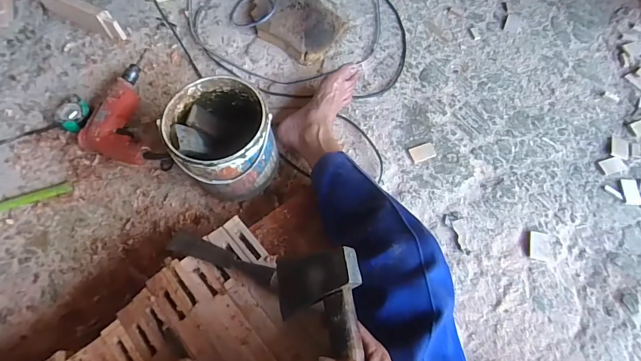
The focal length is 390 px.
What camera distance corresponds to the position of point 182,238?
0.64 meters

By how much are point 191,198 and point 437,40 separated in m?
0.72

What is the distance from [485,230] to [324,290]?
1.471 ft

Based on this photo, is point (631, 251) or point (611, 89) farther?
point (611, 89)

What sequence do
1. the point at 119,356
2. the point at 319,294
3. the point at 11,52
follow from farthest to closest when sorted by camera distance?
the point at 11,52, the point at 119,356, the point at 319,294

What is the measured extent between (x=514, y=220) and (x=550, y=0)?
673mm

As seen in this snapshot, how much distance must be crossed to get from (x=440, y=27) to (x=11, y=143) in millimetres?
1042

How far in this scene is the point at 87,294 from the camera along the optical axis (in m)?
0.75

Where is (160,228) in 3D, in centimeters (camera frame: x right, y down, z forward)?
(-31.8, 9.5, 79.5)

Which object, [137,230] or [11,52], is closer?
[137,230]

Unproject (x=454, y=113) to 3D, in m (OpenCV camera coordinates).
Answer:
(0.315, -0.157, 0.892)

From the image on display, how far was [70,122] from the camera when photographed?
855 mm

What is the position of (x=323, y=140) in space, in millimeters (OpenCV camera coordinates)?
(7, -81, 777)

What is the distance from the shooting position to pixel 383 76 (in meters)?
0.94

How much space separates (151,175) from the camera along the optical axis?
0.84 m

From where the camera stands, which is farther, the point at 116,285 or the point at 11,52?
the point at 11,52

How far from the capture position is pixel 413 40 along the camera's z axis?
3.227 feet

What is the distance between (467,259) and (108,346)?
0.62 m

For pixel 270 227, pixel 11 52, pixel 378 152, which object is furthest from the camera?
pixel 11 52

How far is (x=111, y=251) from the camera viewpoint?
0.78 meters

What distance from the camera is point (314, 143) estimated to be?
782 millimetres

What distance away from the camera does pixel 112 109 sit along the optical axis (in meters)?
0.83

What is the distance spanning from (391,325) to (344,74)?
21.54 inches
